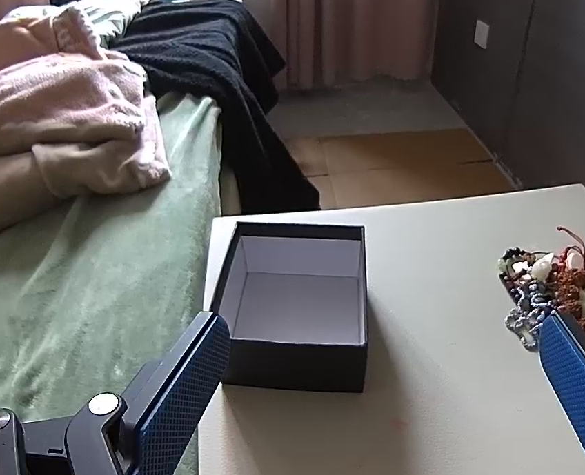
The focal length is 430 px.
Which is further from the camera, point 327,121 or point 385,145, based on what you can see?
point 327,121

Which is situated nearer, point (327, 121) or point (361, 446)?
point (361, 446)

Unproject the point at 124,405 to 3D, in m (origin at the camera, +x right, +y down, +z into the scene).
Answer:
(-0.036, 0.034, 0.078)

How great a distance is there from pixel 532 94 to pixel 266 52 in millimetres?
773

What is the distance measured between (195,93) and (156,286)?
41.5 cm

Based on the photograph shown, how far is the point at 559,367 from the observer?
87 mm

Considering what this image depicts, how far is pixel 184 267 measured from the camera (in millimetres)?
383

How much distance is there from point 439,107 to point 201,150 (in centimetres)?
123.1

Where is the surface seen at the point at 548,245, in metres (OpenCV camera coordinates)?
(0.242, 0.012, 0.353)

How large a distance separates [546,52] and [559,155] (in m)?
0.273

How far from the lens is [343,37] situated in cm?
148.4

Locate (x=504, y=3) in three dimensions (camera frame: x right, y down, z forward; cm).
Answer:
(59.9, -69.2, 99.3)

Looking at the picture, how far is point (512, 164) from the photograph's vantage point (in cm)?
111.8

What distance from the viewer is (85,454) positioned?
0.064 metres

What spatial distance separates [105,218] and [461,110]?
1.351 metres

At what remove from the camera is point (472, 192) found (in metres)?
1.103

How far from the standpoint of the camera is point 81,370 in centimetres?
29.2

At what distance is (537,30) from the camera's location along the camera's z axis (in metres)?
0.869

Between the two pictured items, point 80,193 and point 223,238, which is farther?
point 80,193

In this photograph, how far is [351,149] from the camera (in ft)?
4.316

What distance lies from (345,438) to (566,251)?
0.825 ft

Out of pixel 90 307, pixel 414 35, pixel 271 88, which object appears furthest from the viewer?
pixel 414 35

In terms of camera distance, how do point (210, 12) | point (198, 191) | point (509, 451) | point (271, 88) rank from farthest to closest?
point (271, 88) > point (210, 12) > point (198, 191) > point (509, 451)
